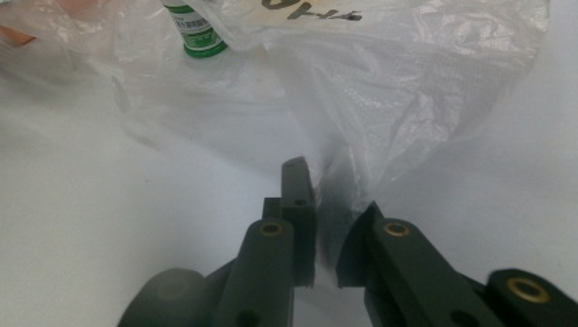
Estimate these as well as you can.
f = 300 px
- So how far away from us is the surface at [142, 278] in this picture? Use a full sentence.
- Along the camera's viewing axis, the surface at [142, 278] is 14.2 centimeters out.
- So how far away from us is the surface at [120, 217] in this picture? Use a full sentence.
- Along the camera's viewing axis, the surface at [120, 217] is 16.2 centimeters out.
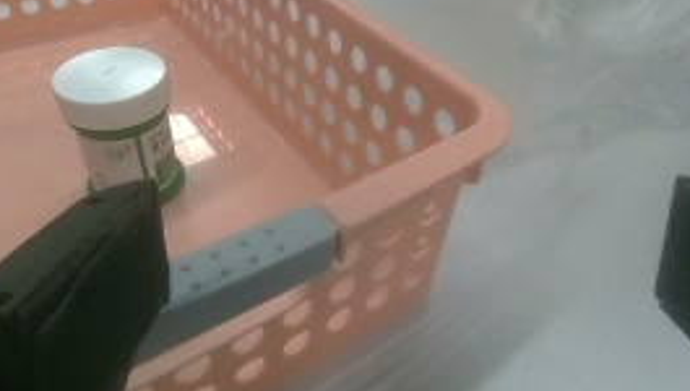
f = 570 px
- So how far away from us is the surface at [600, 209] in this picture? Use a full sentence.
- Along the camera's viewing axis, the surface at [600, 209] is 24.8 centimeters out.
- So how far away from us is the surface at [571, 269] in this picture? Use a full sentence.
- Along the camera's viewing axis, the surface at [571, 269] is 22.3 centimeters out.
